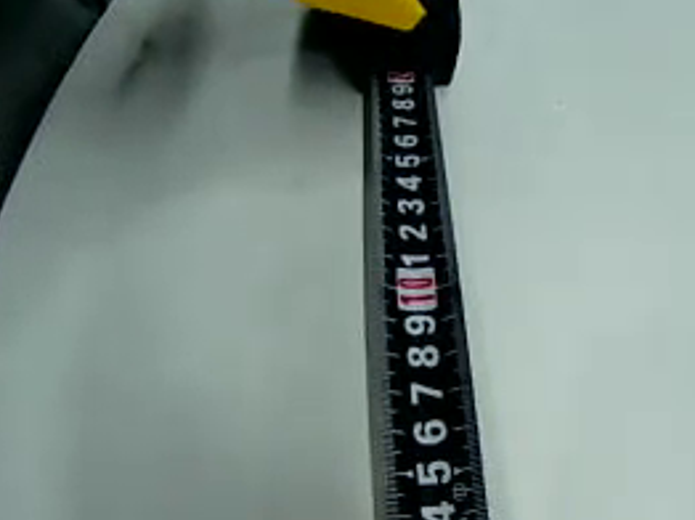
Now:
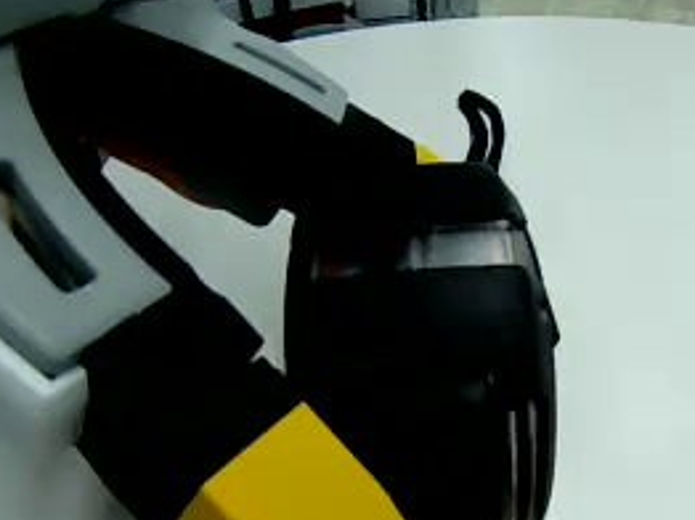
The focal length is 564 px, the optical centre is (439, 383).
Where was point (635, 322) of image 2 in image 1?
out of view
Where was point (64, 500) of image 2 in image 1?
[147, 83]
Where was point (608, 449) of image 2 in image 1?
[515, 25]
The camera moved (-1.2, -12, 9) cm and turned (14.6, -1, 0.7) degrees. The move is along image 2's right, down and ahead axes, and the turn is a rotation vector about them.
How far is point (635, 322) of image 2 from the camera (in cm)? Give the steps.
Same point in image 1: out of view, so can't triangulate
Estimated depth ≈ 18.3 cm
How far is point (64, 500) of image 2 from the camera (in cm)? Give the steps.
Same point in image 1: (147, 83)
Lens distortion: too large to triangulate
Estimated depth ≈ 15.2 cm
